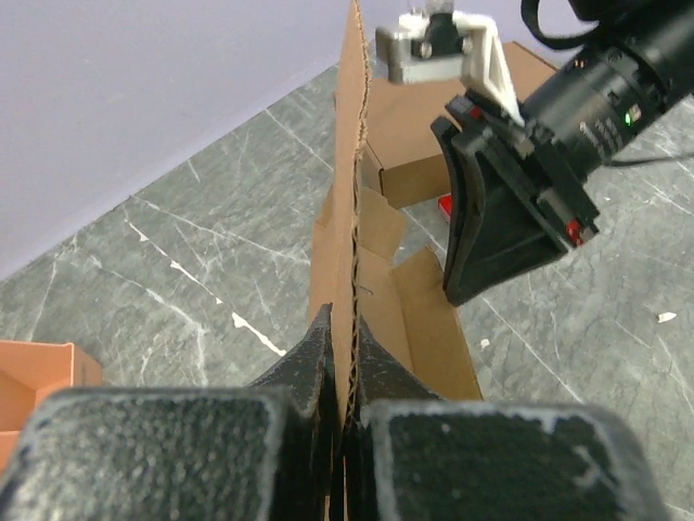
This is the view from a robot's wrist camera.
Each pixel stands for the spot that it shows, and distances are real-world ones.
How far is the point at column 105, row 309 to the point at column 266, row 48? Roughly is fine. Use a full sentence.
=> Measured point to point, the point at column 105, row 309 and the point at column 266, row 48 are 45 cm apart.
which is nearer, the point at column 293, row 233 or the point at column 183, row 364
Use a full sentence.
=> Checking the point at column 293, row 233 against the point at column 183, row 364, the one with less depth is the point at column 183, row 364.
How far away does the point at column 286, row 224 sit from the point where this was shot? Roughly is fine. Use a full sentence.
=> From the lens, the point at column 286, row 224 is about 49 cm away.
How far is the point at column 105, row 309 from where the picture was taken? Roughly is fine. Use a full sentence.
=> In this image, the depth of the point at column 105, row 309 is roughly 45 cm.
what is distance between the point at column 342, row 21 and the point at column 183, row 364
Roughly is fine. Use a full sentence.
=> From the point at column 342, row 21 to the point at column 183, row 364 it is 63 cm.
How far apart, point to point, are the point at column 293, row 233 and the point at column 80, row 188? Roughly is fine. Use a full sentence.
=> The point at column 293, row 233 and the point at column 80, row 188 are 29 cm apart.
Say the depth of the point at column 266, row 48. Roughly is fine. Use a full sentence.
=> From the lens, the point at column 266, row 48 is about 64 cm away.
